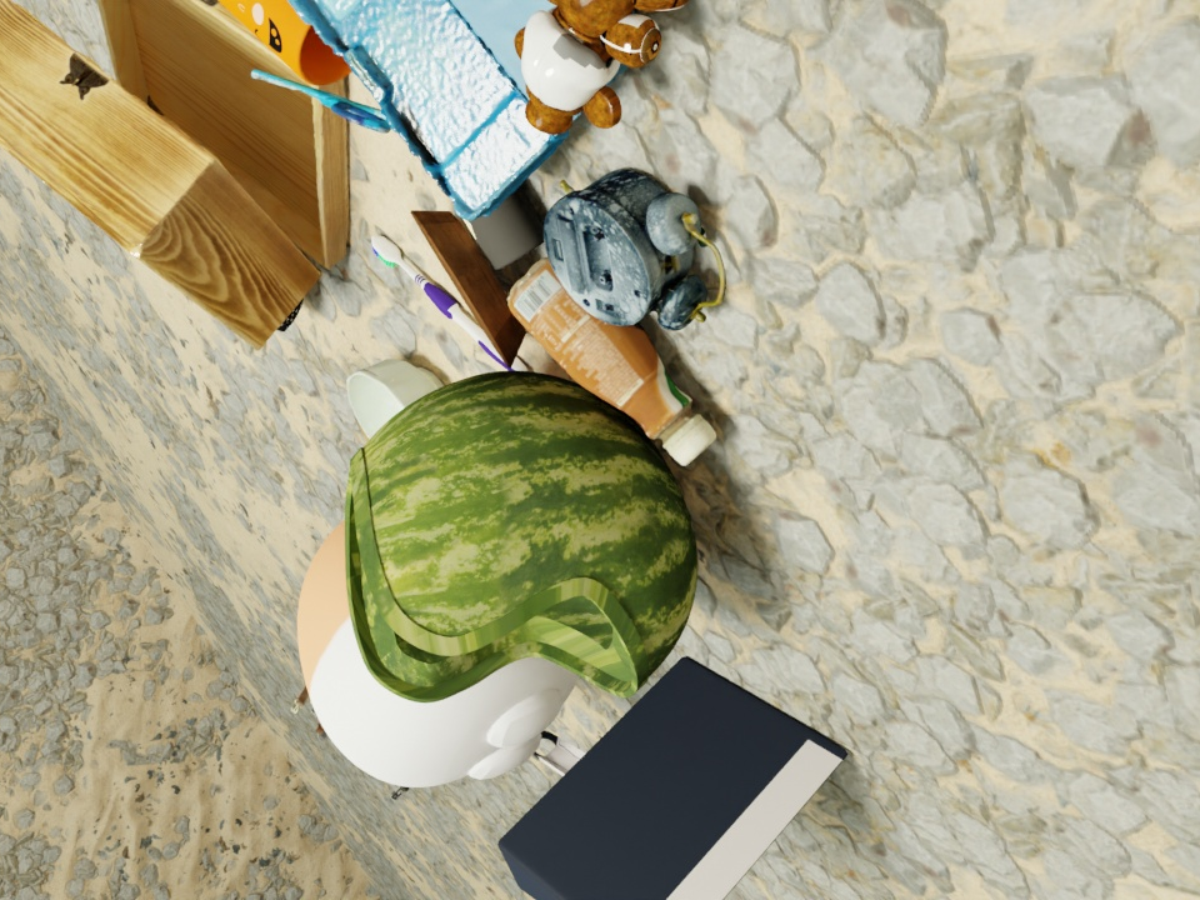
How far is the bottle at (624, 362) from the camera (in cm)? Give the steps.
Endpoints: (516, 282), (714, 440)
Actual span ≈ 17.1 cm
Span in the image = √((714 − 516)² + (440 − 282)²) = 253 px
Focal length ≈ 1150 px
Distance = focal length × actual span ÷ span in the image = 1150 × 17.1 ÷ 253 = 77.7 cm
